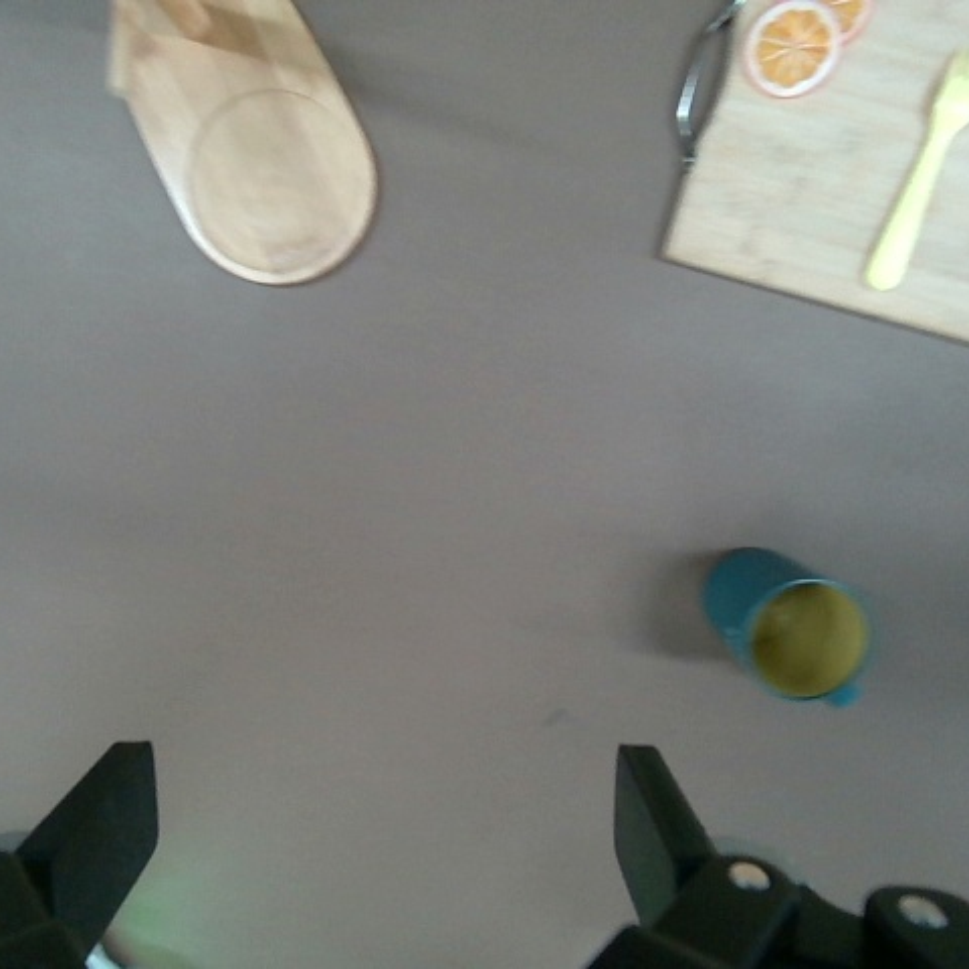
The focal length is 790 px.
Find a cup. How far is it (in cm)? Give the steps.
Position in the image: (790, 628)
Edges: (702, 588), (862, 664)
Size in pixels = √((862 - 702)² + (664 - 588)²) = 177 px
Real size ≈ 11.7 cm
Depth = focal length · real size / size in pixels = 790 · 11.7 / 177 = 52.2 cm
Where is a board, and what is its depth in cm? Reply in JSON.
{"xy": [911, 174], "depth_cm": 52.0}
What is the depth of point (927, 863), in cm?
62.8
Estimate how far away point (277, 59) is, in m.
0.525
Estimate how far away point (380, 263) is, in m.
0.556
